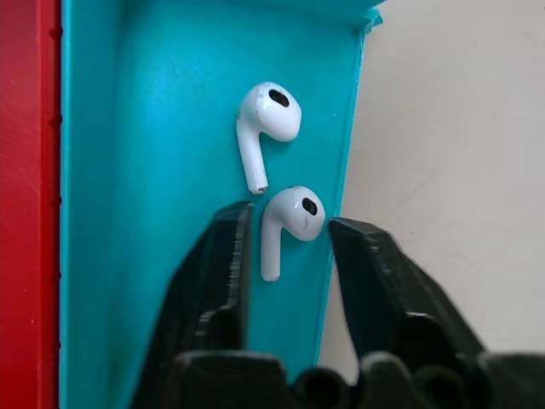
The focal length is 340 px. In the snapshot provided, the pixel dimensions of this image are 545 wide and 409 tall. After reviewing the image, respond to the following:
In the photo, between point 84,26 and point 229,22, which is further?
point 229,22

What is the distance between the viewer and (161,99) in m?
0.102

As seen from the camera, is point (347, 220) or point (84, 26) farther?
point (347, 220)

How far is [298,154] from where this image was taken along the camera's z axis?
0.120m

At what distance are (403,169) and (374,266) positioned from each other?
57 mm

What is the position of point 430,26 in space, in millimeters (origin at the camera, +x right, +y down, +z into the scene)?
(54, -59, 111)

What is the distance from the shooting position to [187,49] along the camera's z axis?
10.2 centimetres

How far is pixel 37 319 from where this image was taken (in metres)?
0.082

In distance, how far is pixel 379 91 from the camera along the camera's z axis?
4.44 inches

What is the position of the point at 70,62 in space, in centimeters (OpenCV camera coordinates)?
(-4.3, -3.0, 7.2)

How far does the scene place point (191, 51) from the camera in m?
0.103

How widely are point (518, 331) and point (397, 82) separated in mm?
114

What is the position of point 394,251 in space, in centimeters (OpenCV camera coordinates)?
(2.9, 1.1, 7.6)

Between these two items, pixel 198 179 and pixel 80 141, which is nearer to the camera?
pixel 80 141

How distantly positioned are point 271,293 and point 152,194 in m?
0.051

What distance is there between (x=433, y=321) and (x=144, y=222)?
8.2cm

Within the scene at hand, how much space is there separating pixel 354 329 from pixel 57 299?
72 mm

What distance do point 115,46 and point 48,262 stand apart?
0.197 feet

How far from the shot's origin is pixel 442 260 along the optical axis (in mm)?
125

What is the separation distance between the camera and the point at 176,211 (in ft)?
0.348

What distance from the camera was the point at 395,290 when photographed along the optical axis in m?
0.067
